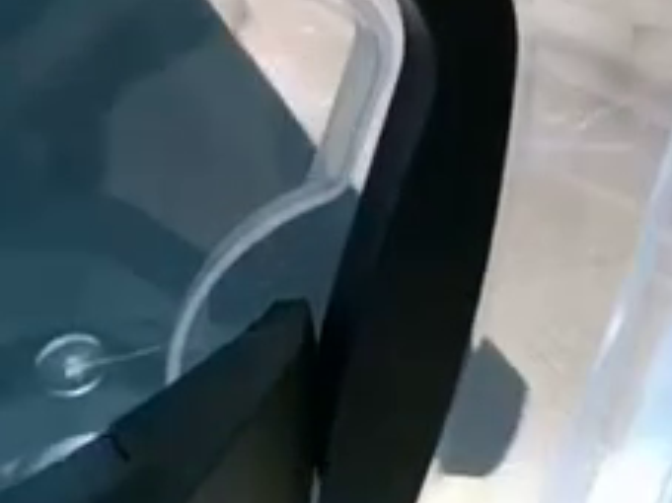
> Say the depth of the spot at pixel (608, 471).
About 6.3 inches.
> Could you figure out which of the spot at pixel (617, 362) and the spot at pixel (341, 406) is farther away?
The spot at pixel (617, 362).
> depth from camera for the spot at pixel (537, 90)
About 6.8 inches.
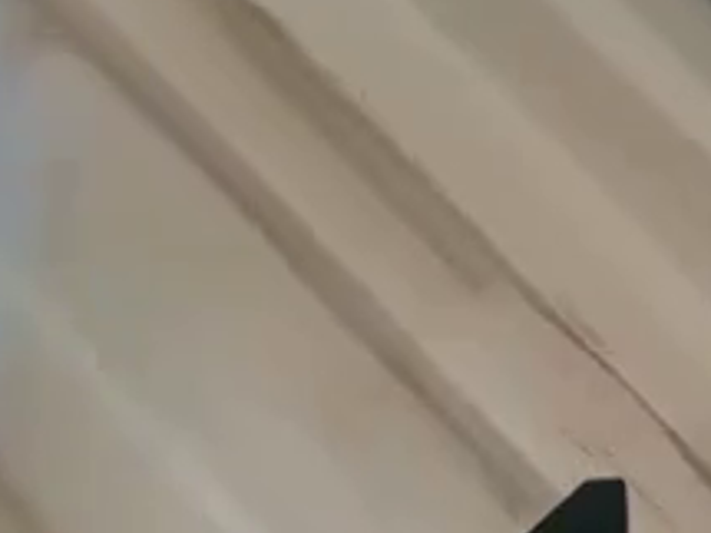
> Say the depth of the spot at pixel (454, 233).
About 15.4 inches.
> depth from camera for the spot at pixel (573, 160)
About 15.8 inches.
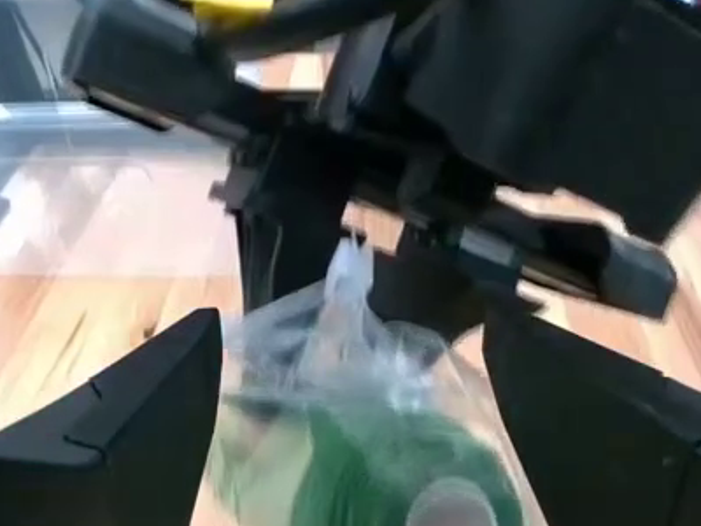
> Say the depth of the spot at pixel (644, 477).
About 2.7 inches.
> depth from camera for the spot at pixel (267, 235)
About 5.5 inches.
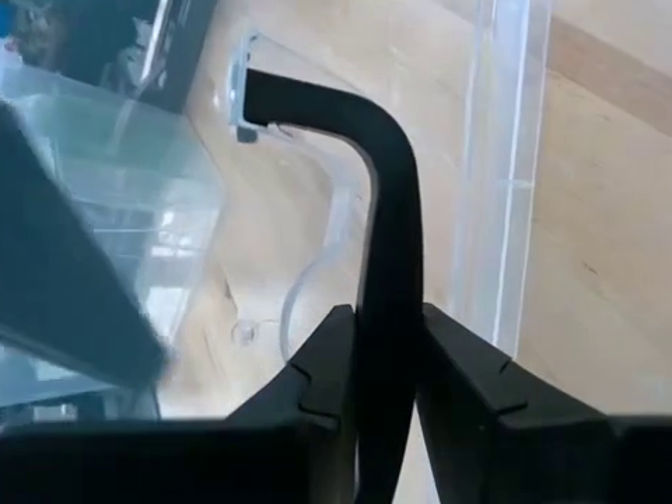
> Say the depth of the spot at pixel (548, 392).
About 2.5 inches.
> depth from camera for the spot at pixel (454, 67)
About 7.0 inches.
